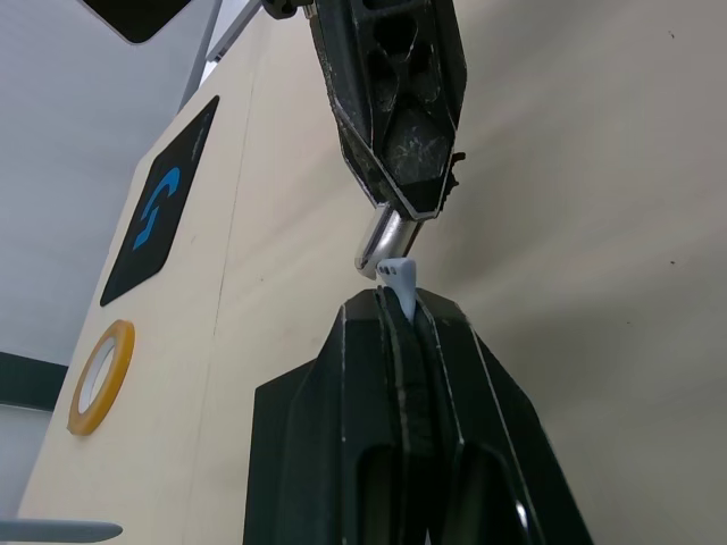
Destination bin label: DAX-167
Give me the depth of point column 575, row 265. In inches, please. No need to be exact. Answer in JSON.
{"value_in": 5}

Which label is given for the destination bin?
The destination bin label is DAX-167.

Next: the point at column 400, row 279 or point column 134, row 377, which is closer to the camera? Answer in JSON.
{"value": "point at column 400, row 279"}

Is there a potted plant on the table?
No, there is no potted plant on the table.

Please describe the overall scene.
Black robotic gripper parts are positioned above a pale, cream-coloured surface, with a shiny metallic cylinder and a small whitish piece near their tips. To the left lie a flat black item bearing a blue logo and a yellow-orange roll of tape. A grey area is visible beyond the edge of the surface.

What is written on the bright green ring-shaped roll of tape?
The ring-shaped roll of tape is yellow-orange rather than bright green, and no writing can be made out on it.

